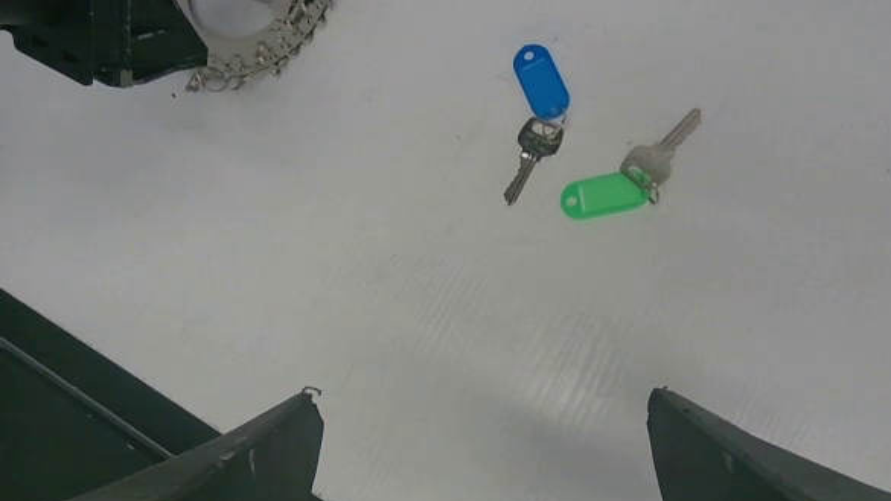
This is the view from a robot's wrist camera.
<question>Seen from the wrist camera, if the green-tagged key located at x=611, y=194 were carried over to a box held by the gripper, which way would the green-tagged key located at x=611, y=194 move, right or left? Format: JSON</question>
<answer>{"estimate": "left"}</answer>
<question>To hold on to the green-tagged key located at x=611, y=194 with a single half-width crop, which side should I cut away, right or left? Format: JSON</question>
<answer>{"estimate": "left"}</answer>
